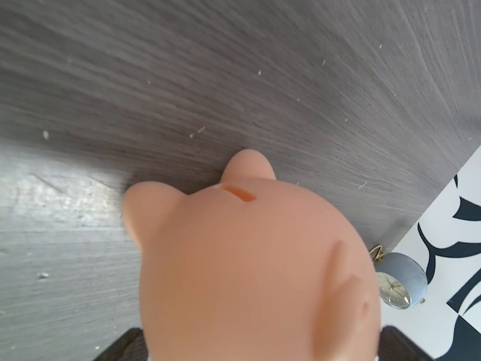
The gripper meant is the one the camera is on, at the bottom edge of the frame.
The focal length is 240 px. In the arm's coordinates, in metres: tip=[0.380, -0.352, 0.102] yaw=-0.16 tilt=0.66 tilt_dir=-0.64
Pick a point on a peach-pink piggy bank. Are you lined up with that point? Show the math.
Peach-pink piggy bank: pixel (299, 296)
Going straight down, the gripper lands at: (180, 213)
Gap right in the picture ≈ 0.014 m
Gap up in the picture ≈ 0.027 m (as if seen from straight overhead; perspective puts the point's pixel below the landing spot)
Picture right, in the arm's axes = (cos(yaw), sin(yaw)) = (cos(-0.16), sin(-0.16)) = (0.987, -0.159)
Picture up, in the arm's axes = (-sin(yaw), cos(yaw)) = (0.159, 0.987)
Move = gap right × picture right + gap up × picture up = 0.014 × (0.987, -0.159) + 0.027 × (0.159, 0.987) = (0.018, 0.024) m
New position = tip + move = (0.380, -0.352) + (0.018, 0.024) = (0.398, -0.328) m
Length of the move = √(0.018² + 0.024²) = 0.030 m
Lined up (within 0.02 m)? 0.030 ≥ 0.02, so no
